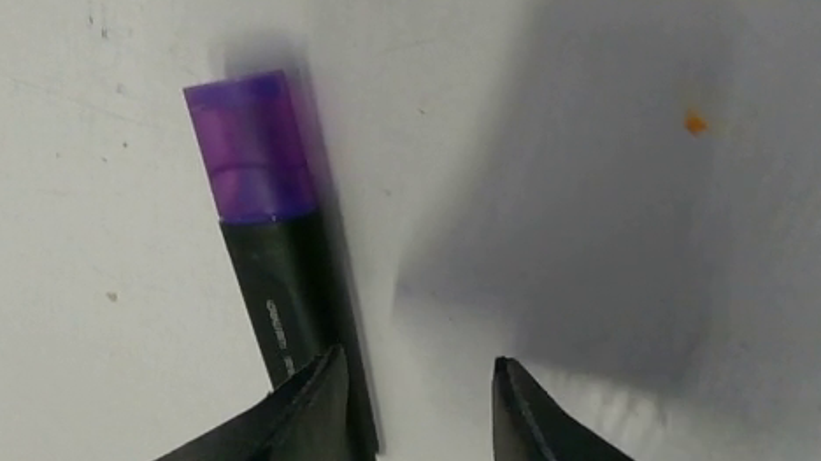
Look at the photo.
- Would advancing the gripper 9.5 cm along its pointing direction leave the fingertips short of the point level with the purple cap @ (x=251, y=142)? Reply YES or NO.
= NO.
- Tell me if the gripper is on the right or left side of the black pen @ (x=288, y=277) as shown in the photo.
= right
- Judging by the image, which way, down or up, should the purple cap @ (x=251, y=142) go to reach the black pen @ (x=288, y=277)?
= down
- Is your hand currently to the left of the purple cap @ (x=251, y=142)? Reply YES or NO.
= NO.
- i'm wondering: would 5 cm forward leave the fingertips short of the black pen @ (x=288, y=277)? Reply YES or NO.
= NO.
